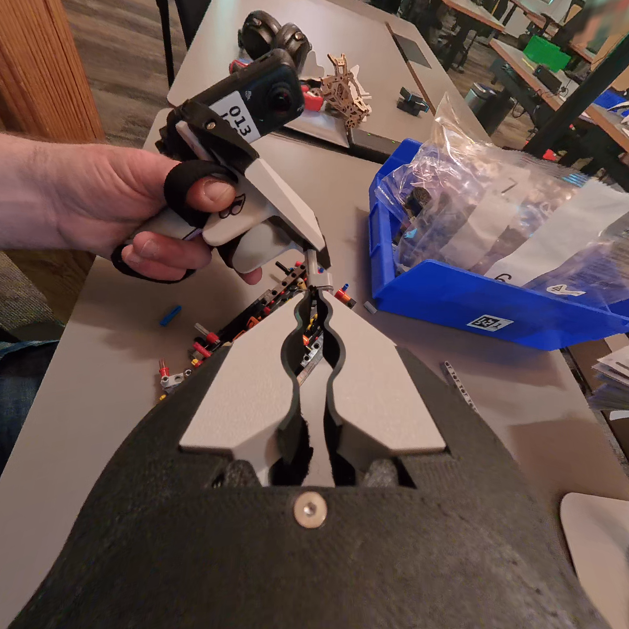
* **the grey counter at (x=92, y=382) depth from viewpoint:** 21.3 centimetres
* **range offset the point at (x=457, y=20) behind the blue plastic bin at (x=447, y=297):** 298.3 centimetres
* **the point at (x=236, y=183) vs the point at (x=500, y=407) farther:** the point at (x=500, y=407)
* **the grey counter at (x=92, y=382)–the point at (x=74, y=473) distance:** 6.3 centimetres
* **depth at the point at (x=542, y=348):** 37.8 centimetres
* **camera-to-point at (x=223, y=81) distance:** 21.4 centimetres
